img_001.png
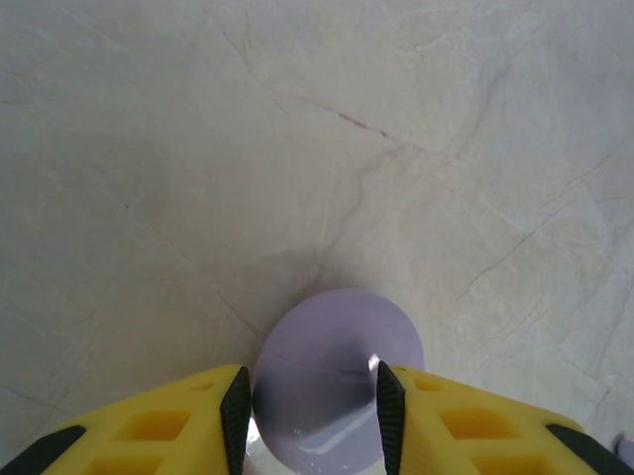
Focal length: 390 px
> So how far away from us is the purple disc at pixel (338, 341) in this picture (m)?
0.092 m
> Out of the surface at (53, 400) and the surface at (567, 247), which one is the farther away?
the surface at (567, 247)
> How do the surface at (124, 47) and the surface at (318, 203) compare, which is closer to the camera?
the surface at (124, 47)
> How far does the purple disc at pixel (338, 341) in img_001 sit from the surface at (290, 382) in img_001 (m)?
0.014 m
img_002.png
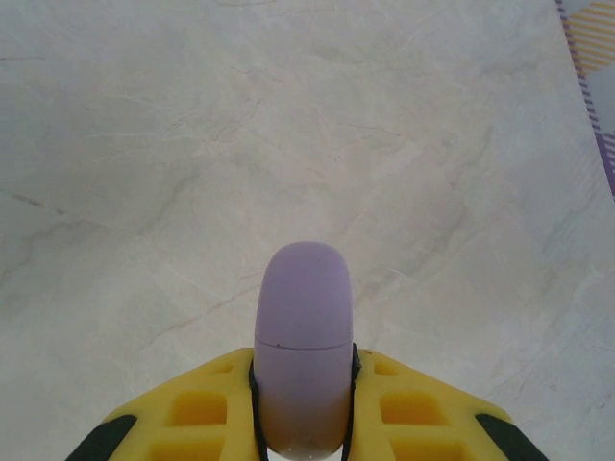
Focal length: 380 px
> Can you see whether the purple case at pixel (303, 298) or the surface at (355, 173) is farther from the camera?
the surface at (355, 173)
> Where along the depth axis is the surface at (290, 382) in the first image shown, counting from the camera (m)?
0.089 m
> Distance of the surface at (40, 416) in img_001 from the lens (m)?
0.081 m
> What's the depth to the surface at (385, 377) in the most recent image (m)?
0.072 m
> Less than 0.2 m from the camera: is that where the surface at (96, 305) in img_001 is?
yes
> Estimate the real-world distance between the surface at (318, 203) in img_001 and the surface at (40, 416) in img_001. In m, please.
0.080 m
